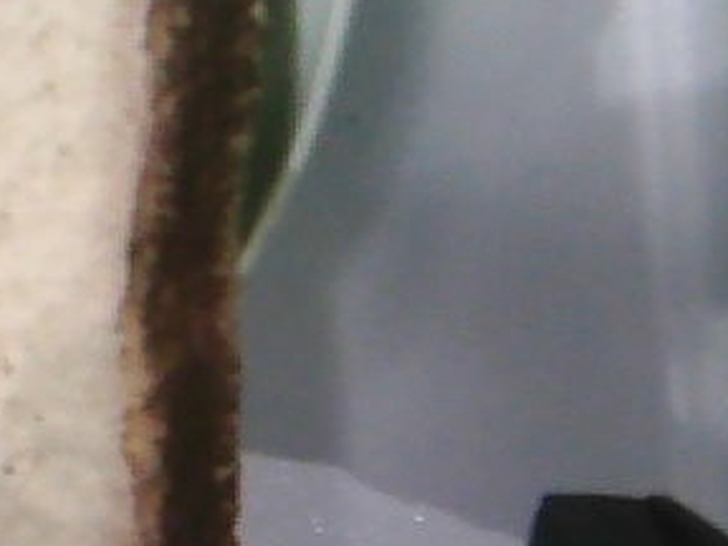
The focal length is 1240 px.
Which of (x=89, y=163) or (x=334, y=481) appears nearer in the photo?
(x=89, y=163)

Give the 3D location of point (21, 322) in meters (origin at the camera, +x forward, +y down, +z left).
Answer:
(0.124, 0.005, 0.035)

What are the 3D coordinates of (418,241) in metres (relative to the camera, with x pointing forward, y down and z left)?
(0.146, -0.004, -0.006)

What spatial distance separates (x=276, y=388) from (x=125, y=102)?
5.8 cm

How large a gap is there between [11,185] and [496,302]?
5.6 centimetres

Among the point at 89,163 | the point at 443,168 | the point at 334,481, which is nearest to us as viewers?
the point at 89,163

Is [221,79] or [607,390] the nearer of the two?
[221,79]

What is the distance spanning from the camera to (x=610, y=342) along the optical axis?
139 millimetres

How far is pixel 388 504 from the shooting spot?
6.36 inches

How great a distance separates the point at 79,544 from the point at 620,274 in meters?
0.063

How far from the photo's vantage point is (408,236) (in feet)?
0.480

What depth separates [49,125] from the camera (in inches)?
4.72

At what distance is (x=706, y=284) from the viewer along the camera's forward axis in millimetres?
132

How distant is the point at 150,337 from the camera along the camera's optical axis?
11.8cm

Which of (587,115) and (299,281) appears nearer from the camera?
(587,115)

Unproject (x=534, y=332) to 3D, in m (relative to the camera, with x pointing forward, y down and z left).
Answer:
(0.143, 0.007, -0.019)

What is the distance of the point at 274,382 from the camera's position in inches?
6.44

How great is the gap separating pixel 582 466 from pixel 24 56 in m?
0.077

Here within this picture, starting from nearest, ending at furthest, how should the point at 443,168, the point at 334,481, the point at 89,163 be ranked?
1. the point at 89,163
2. the point at 443,168
3. the point at 334,481

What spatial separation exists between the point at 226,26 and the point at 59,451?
0.046 meters

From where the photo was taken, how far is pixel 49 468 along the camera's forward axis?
0.123 meters

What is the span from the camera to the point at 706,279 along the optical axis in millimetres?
132
